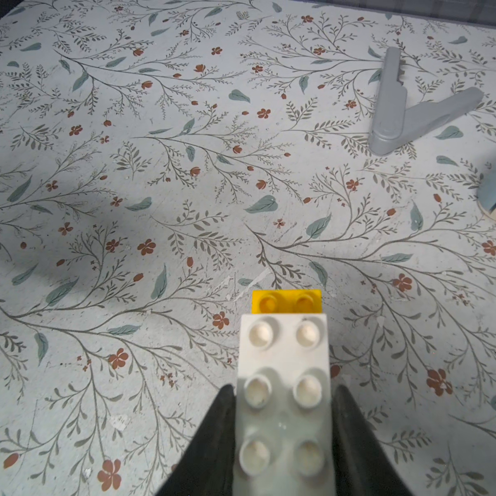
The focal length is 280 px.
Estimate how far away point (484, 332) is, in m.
0.228
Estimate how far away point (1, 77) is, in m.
0.399
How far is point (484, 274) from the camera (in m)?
0.248
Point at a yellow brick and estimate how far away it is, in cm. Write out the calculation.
Position in the image: (284, 300)
Opposite edges: (252, 302), (321, 301)
Size in pixels = √((321 - 252)² + (302 - 301)²) = 69 px
Actual size ≈ 2.6 cm
Distance = focal length × actual size / size in pixels = 280 × 2.6 / 69 = 10.6 cm
